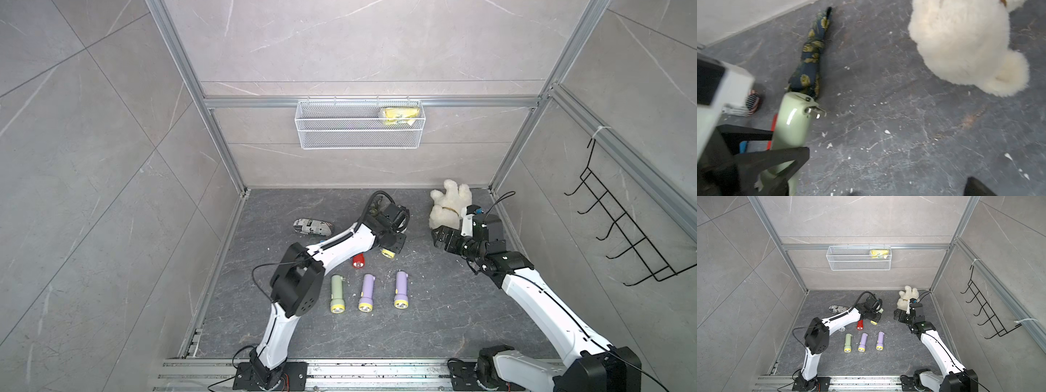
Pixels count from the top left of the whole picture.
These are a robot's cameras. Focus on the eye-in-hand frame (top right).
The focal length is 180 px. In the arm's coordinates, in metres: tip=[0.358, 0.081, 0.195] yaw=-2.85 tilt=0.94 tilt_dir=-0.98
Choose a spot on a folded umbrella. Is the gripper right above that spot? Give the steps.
Folded umbrella: pixel (811, 60)
Where the gripper would land: (929, 176)
Gap right in the picture ≈ -0.210 m
Gap up in the picture ≈ 0.196 m
Picture right, in the arm's axes = (cos(yaw), sin(yaw)) = (cos(-2.85), sin(-2.85)) = (-0.958, -0.287)
Picture up, in the arm's axes = (-sin(yaw), cos(yaw)) = (0.287, -0.958)
Move = gap right × picture right + gap up × picture up = -0.210 × (-0.958, -0.287) + 0.196 × (0.287, -0.958) = (0.257, -0.127) m
Goal = tip + move = (0.358, 0.081) + (0.257, -0.127) = (0.615, -0.046) m
Length of the move = √(0.257² + (-0.127)²) = 0.287 m
Lined up (within 0.02 m)? 0.287 ≥ 0.02, so no
